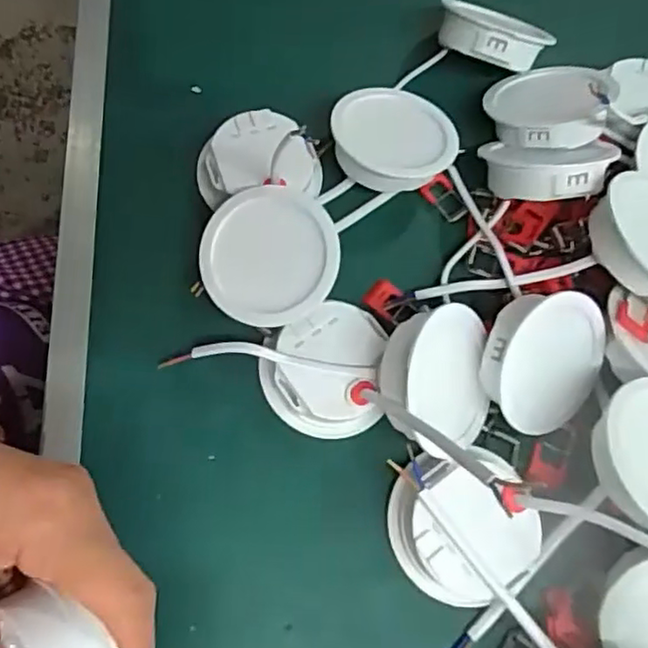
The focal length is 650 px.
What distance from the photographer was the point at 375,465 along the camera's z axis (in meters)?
0.341

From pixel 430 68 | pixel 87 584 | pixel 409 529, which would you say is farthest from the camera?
pixel 430 68

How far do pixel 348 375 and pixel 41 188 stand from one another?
1.041 meters

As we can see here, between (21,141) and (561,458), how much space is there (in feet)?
3.797

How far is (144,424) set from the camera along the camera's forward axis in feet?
1.076

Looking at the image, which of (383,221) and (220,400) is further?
(383,221)

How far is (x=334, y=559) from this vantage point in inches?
13.06

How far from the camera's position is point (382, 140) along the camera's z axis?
1.182 feet

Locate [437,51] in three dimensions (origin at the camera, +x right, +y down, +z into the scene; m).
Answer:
(0.072, -0.173, 0.404)

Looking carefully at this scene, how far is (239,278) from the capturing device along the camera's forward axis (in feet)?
1.094

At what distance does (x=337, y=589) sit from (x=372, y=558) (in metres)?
0.022

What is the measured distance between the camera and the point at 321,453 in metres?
0.341

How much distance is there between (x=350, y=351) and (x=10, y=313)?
9.72 inches

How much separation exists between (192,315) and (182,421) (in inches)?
2.19

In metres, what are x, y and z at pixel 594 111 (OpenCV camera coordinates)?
(0.147, -0.116, 0.357)

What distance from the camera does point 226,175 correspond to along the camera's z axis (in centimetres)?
35.4

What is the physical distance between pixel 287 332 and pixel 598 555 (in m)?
0.192

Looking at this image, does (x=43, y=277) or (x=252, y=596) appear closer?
(x=252, y=596)

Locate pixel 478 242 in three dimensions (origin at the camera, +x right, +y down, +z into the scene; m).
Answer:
(0.087, -0.048, 0.377)

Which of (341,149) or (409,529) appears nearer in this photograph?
(409,529)

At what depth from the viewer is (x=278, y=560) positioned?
0.328 m

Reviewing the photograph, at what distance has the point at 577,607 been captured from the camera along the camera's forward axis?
1.093 ft

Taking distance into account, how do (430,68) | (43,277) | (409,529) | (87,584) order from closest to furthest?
(87,584), (409,529), (430,68), (43,277)
